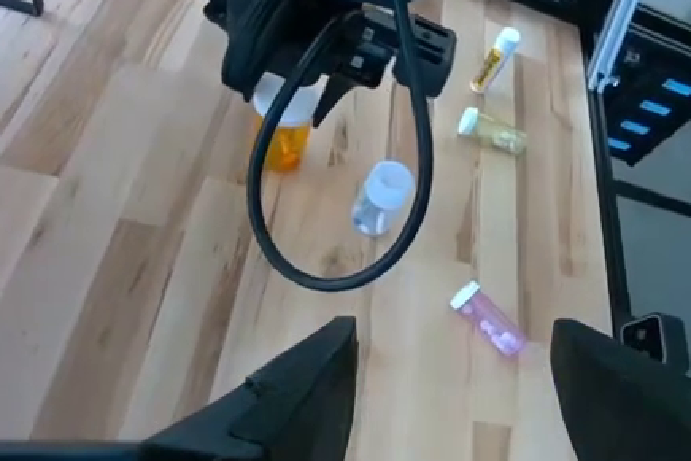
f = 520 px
Prompt: Am I closer to the small white-capped medicine bottle at pixel column 388, row 186 or to the yellow bottle at pixel column 285, row 153? Reply in plain English.
Response: The answer is the small white-capped medicine bottle.

